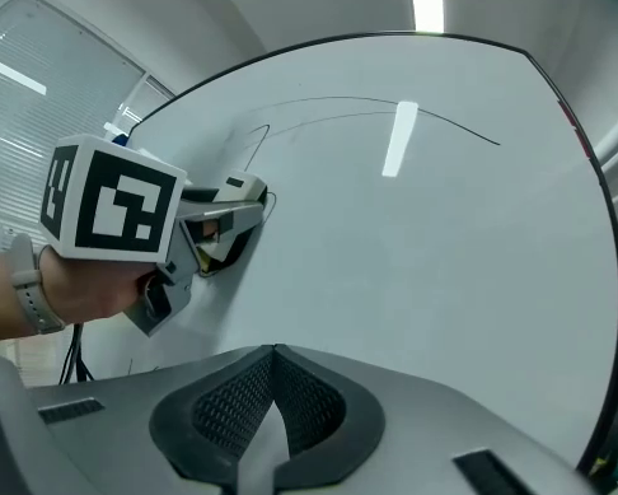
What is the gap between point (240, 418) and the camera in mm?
67

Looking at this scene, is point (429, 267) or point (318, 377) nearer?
point (318, 377)

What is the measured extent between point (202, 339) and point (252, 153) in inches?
10.79

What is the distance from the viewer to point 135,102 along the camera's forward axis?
2.349ft

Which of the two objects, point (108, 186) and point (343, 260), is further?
point (343, 260)

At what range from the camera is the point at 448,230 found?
17.4 cm

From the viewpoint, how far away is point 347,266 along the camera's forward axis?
19.3 centimetres

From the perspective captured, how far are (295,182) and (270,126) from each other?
120 millimetres

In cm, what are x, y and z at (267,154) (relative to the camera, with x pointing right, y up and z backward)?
(-5.6, 13.2, -25.2)

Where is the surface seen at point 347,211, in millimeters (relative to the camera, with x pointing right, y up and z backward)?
(42, 38, -205)

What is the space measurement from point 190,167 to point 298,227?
0.254 metres

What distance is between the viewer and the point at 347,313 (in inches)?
7.20

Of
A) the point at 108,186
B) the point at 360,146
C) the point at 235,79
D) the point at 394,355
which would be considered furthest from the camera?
the point at 235,79

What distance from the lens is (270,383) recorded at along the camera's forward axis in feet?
0.302

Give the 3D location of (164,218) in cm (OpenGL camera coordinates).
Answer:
(-9.3, 1.9, -10.3)

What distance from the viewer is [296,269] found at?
0.675 ft

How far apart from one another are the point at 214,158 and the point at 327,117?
7.63 inches

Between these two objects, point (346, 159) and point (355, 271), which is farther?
point (346, 159)

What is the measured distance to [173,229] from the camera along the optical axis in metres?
0.124

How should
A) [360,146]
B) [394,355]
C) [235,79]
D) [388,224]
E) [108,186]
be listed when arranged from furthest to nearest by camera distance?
[235,79], [360,146], [388,224], [394,355], [108,186]

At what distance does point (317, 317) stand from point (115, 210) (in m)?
0.188

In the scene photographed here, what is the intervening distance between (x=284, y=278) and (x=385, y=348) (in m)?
0.125

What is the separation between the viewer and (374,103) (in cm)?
22.6
